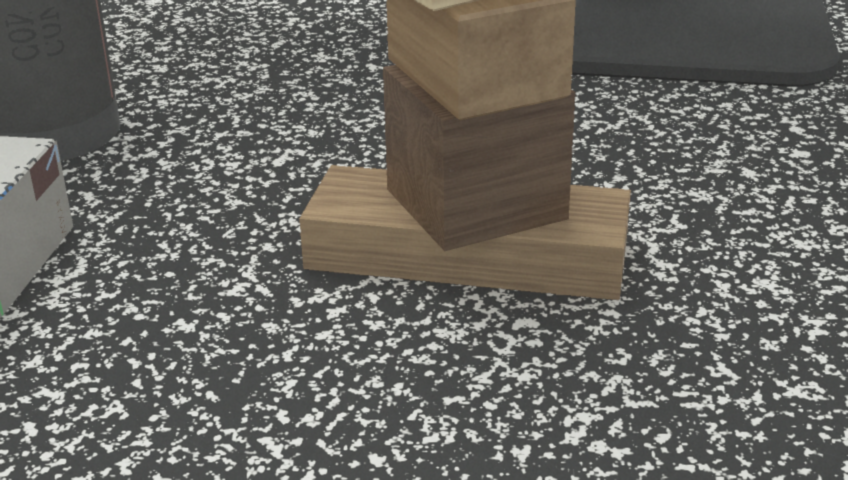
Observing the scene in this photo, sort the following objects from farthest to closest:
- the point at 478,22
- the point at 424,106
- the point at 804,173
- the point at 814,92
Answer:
the point at 814,92 > the point at 804,173 > the point at 424,106 > the point at 478,22

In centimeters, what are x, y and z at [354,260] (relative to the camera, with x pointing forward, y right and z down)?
(42.4, -2.5, 0.7)

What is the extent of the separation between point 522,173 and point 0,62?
22.7 cm

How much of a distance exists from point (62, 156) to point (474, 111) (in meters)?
0.22

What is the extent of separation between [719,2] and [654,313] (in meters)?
0.29

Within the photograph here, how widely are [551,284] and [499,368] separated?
0.05 metres

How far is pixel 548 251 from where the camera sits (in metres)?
0.41

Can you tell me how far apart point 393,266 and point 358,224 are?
2.0 cm

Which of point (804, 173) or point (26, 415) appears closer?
point (26, 415)

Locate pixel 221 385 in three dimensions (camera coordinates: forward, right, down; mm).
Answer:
(374, -64, 46)

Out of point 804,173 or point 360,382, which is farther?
point 804,173

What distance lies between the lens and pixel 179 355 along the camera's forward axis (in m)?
0.39

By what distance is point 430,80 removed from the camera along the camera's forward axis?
15.12 inches

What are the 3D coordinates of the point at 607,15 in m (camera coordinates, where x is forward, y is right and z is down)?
(0.620, 0.096, -0.117)

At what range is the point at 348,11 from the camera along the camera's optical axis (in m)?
0.66

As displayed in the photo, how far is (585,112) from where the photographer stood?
542mm

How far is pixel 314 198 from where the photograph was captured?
43.1 centimetres

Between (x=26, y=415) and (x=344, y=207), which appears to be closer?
(x=26, y=415)

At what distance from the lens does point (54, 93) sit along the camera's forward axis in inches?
19.42

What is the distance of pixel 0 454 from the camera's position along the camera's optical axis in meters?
0.35

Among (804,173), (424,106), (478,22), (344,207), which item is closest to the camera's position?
(478,22)

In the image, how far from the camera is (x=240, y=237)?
0.45 metres

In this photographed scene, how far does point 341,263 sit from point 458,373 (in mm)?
72
